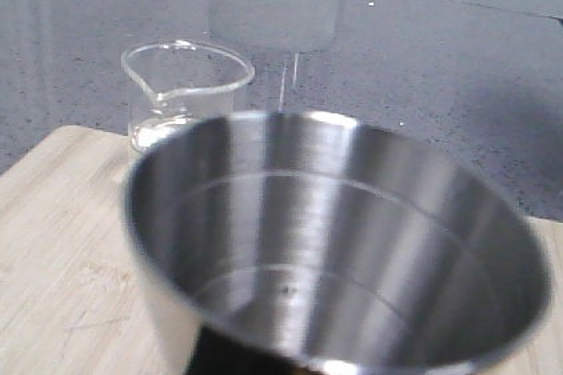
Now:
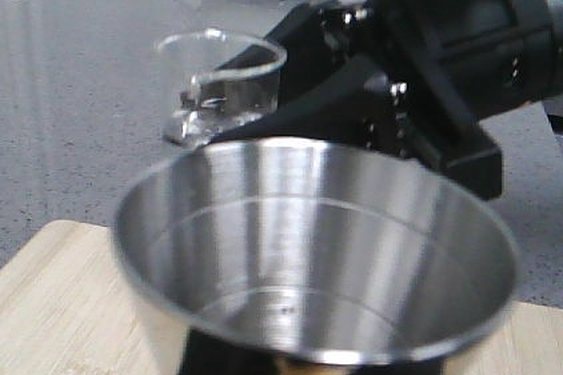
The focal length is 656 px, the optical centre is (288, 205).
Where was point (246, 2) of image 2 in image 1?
out of view
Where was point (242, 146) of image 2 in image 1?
moved
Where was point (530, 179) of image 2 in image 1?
[562, 112]
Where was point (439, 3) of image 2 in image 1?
moved
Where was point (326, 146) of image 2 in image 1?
moved
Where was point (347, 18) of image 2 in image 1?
out of view
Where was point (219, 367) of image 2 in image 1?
on the gripper
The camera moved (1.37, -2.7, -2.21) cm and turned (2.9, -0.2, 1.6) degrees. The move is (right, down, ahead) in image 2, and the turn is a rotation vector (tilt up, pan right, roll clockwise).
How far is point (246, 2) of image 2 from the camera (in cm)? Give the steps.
Same point in image 1: out of view, so can't triangulate
Depth by eye ≈ 89.4 cm
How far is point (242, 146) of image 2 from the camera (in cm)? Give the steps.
Same point in image 1: it moved, so can't triangulate
Depth by eye ≈ 9.0 cm
